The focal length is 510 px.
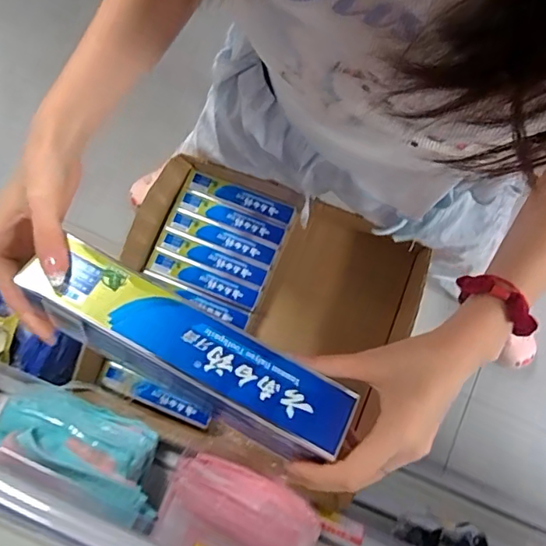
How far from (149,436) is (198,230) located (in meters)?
0.308

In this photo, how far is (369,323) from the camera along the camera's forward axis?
0.806 metres

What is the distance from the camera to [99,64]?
0.383m

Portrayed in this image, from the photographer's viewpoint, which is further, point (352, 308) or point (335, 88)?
point (352, 308)

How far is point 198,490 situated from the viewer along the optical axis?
2.011 ft

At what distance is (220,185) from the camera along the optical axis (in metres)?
0.815

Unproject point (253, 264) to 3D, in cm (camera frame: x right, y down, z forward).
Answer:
(-3.0, -1.5, 80.1)

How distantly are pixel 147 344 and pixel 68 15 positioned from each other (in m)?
1.627

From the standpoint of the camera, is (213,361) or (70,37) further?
(70,37)

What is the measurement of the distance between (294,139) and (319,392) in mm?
232

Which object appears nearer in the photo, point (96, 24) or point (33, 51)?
point (96, 24)

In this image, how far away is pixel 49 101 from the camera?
1.223 ft

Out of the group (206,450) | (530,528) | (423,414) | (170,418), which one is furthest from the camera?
(530,528)

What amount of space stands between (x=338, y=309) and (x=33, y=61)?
1.331m

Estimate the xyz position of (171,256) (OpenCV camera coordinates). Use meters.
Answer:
(-0.159, -0.027, 0.811)

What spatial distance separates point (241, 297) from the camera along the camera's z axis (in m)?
0.795

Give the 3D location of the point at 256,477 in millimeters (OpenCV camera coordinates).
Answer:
(-20, 264, 686)

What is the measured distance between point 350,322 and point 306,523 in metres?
0.295

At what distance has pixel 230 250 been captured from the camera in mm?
808

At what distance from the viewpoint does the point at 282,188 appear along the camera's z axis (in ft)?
2.647

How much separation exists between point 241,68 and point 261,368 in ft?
0.921

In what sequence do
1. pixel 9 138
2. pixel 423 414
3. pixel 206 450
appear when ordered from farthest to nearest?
pixel 9 138, pixel 206 450, pixel 423 414

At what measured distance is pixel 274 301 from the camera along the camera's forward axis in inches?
32.61
